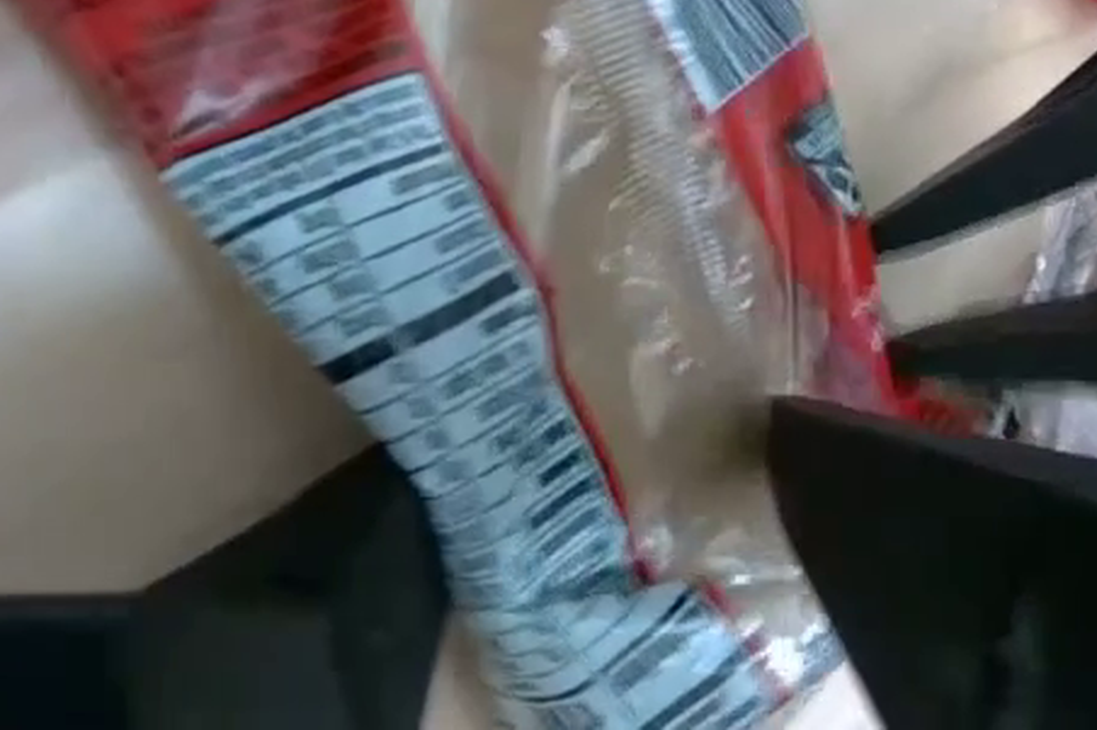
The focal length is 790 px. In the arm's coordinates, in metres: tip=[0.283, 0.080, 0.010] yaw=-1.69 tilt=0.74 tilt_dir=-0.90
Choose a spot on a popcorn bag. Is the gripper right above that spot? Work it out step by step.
Popcorn bag: at (481, 343)
Where the gripper would land: (610, 437)
Offset right in the picture ≈ -0.028 m
Offset up in the picture ≈ 0.011 m
Picture right, in the arm's axes = (cos(yaw), sin(yaw)) = (cos(-1.69), sin(-1.69)) = (-0.119, -0.993)
Picture up, in the arm's axes = (-sin(yaw), cos(yaw)) = (0.993, -0.119)
Move = offset right · picture right + offset up · picture up = -0.028 · (-0.119, -0.993) + 0.011 · (0.993, -0.119) = (0.014, 0.026) m
Goal = tip + move = (0.283, 0.080) + (0.014, 0.026) = (0.297, 0.106) m
Distance to move = √(0.014² + 0.026²) = 0.030 m
Lined up (within 0.02 m)? 0.030 ≥ 0.02, so no
